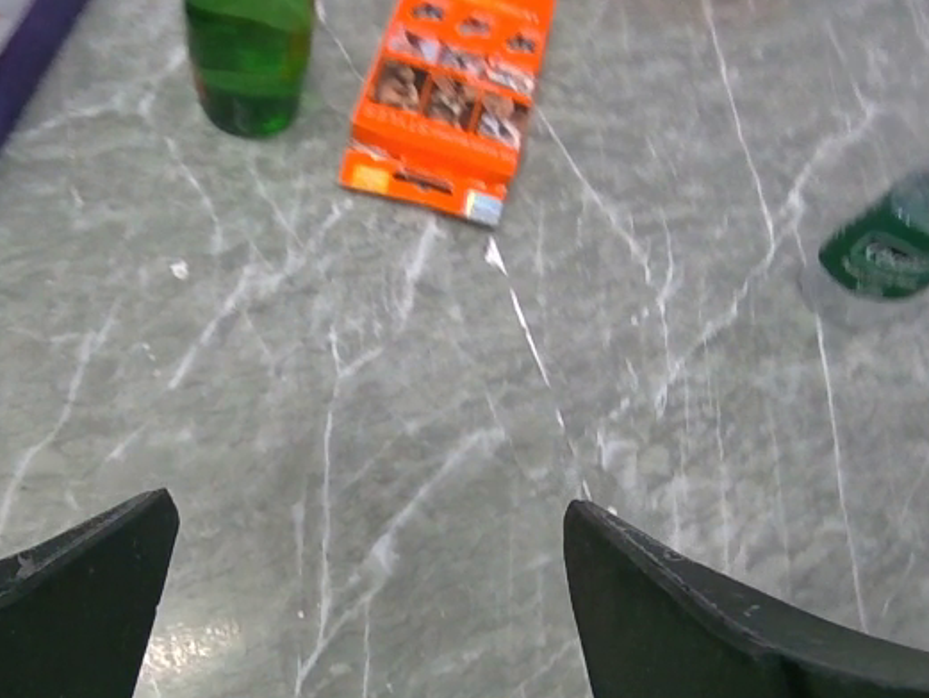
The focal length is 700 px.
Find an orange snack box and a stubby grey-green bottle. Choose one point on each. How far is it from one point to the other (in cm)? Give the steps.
Orange snack box: at (444, 104), depth ≈ 41.4 cm
Stubby grey-green bottle: at (904, 245), depth ≈ 36.9 cm
Offset across the image ≈ 26.1 cm
Depth offset = 41.4 - 36.9 = 4.5 cm
Distance = √(offset across the image² + depth offset²) = √(26.1² + 4.5²) = 26.5 cm
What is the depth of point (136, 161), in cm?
39.0
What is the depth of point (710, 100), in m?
0.499
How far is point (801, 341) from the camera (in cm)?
42.6
